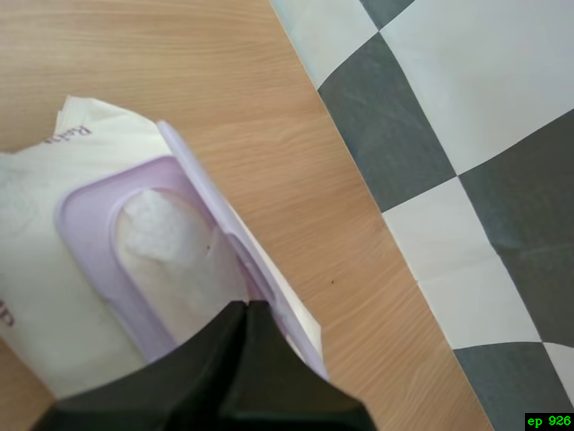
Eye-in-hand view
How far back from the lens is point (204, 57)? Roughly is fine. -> 0.31 meters from the camera.
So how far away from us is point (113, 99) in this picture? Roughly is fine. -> Its depth is about 0.25 meters.
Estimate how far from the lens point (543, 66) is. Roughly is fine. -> Roughly 0.23 meters from the viewpoint.
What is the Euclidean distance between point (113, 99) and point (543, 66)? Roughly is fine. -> 0.29 meters or so.
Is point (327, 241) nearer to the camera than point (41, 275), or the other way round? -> Point (41, 275) is closer.
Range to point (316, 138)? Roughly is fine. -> Maybe 0.35 meters.
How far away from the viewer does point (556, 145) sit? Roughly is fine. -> Maybe 0.23 meters.
